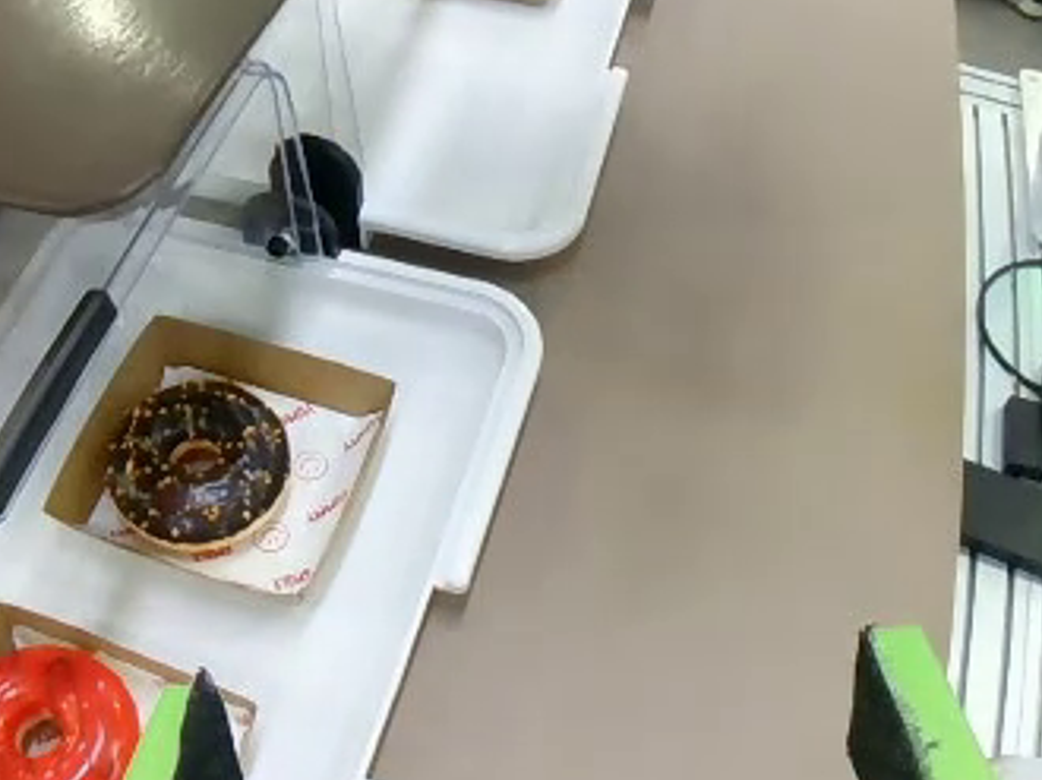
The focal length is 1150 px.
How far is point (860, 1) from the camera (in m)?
0.834
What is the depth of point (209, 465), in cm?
55.4
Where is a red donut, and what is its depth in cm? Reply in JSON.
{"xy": [45, 724], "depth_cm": 47.9}
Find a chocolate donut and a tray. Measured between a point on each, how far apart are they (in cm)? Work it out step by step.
Chocolate donut: pixel (200, 456), depth ≈ 55.7 cm
Tray: pixel (23, 26), depth ≈ 49.8 cm
Offset in the image plane ≈ 21.7 cm
Depth offset = 55.7 − 49.8 = 5.9 cm
Straight-line distance = √(offset in the image plane² + depth offset²) = √(21.7² + 5.9²) = 22.5 cm
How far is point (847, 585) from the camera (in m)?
0.548
